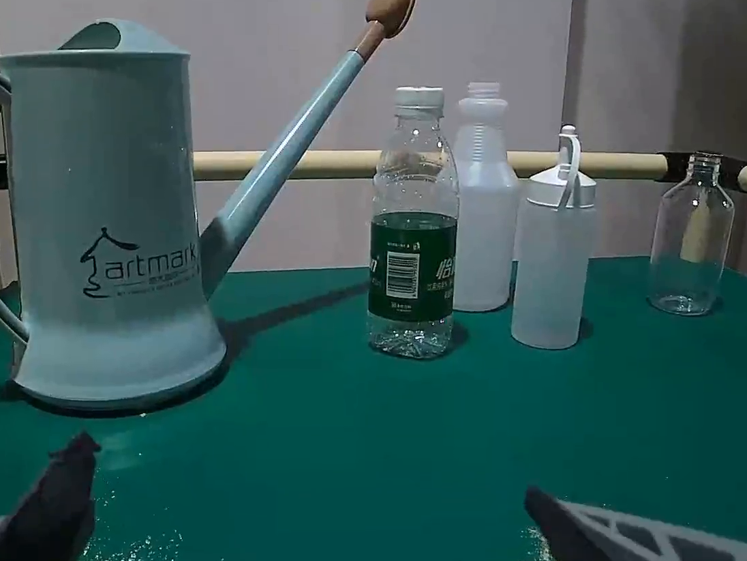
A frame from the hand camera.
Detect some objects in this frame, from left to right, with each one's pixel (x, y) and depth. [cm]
1. plastic bottle green label: [412, 253]; 44.8 cm
2. clear glass bottle: [414, 222]; 44.4 cm
3. white squeeze bottle: [489, 185]; 53.6 cm
4. white plastic bottle: [558, 216]; 46.4 cm
5. clear glass bottle: [694, 222]; 55.0 cm

